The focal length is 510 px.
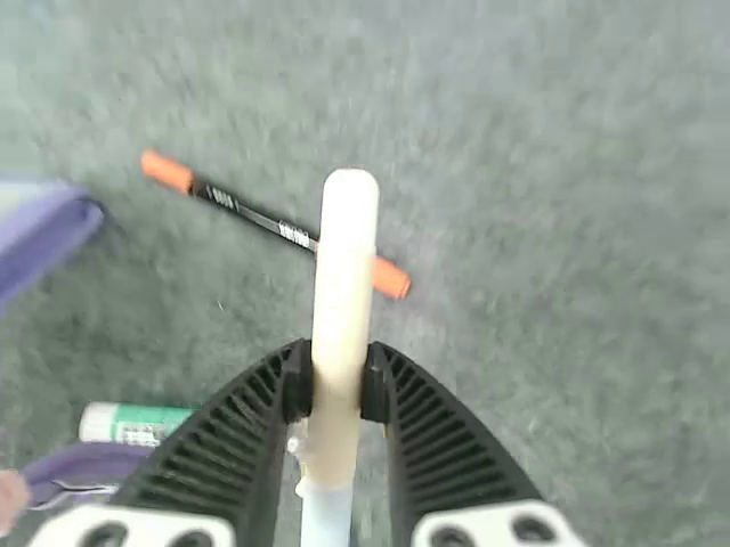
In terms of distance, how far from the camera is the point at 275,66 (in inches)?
10.55

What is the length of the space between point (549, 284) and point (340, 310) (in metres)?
0.15

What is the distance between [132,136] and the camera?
0.853 feet

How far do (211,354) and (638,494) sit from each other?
20.0 centimetres

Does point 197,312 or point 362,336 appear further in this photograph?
point 197,312

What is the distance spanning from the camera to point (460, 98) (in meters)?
0.27

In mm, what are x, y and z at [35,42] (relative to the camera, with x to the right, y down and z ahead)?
(-179, -122, 270)

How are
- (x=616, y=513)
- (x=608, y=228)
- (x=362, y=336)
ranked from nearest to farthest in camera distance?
(x=362, y=336), (x=616, y=513), (x=608, y=228)

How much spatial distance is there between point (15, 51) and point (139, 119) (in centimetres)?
8.0

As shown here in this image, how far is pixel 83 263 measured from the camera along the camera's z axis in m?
0.25

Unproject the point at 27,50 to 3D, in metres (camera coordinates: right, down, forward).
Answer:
(-0.183, -0.117, 0.269)

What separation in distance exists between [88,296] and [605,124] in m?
0.27

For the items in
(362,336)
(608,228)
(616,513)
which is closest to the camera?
(362,336)

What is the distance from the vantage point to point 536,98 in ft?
0.87

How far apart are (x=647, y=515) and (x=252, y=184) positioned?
0.23 m

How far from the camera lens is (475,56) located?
0.27 metres

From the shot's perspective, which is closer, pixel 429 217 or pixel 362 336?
pixel 362 336

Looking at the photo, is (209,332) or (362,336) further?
(209,332)

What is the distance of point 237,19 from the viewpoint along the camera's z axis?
27.3 centimetres

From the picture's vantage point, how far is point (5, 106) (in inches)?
10.33

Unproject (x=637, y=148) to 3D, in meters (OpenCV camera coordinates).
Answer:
(0.131, -0.063, 0.260)

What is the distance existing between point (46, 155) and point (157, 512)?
0.24m

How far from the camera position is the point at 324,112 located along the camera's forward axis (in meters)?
0.26
